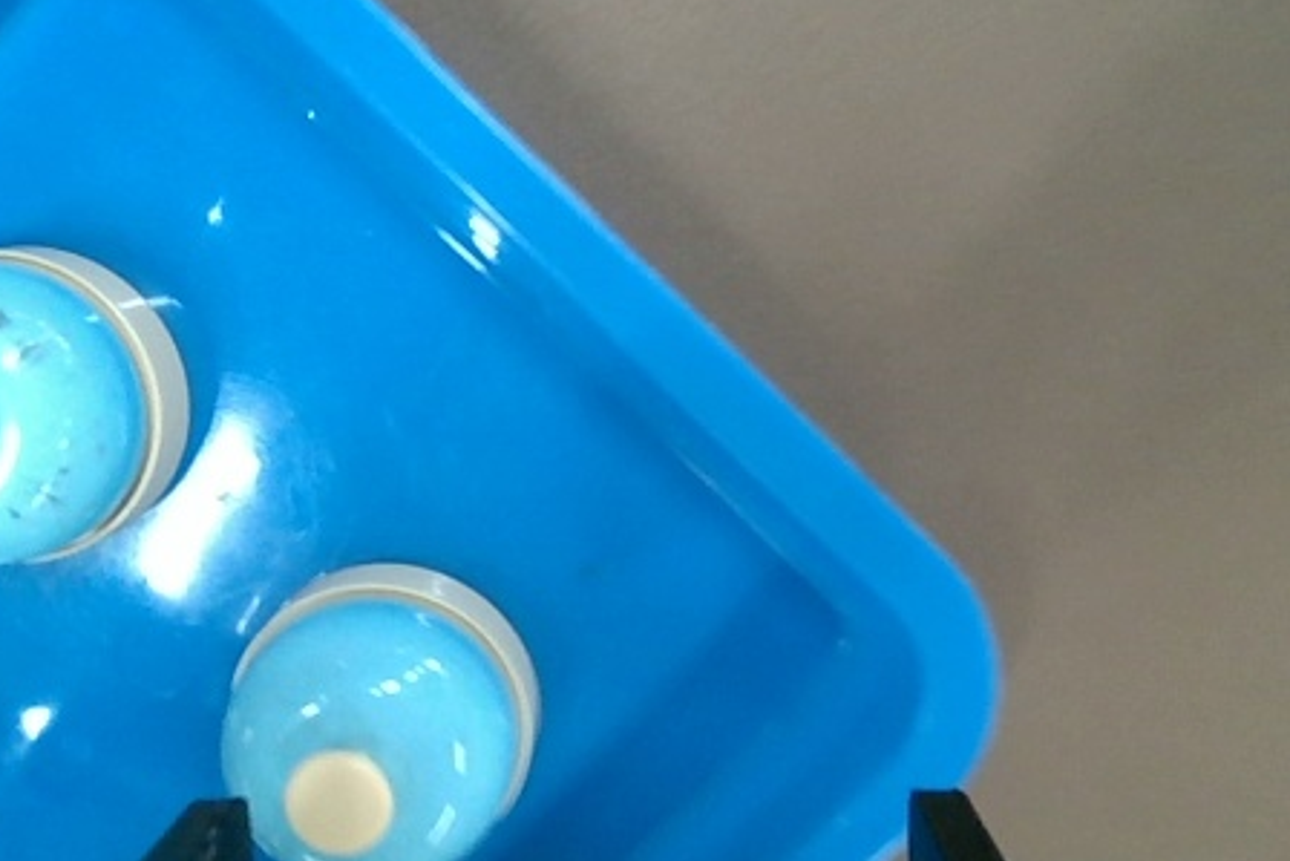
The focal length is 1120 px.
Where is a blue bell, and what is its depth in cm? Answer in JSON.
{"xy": [375, 738], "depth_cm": 20.3}
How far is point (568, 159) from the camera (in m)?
0.23
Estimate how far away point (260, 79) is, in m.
0.22
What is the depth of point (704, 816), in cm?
24.2
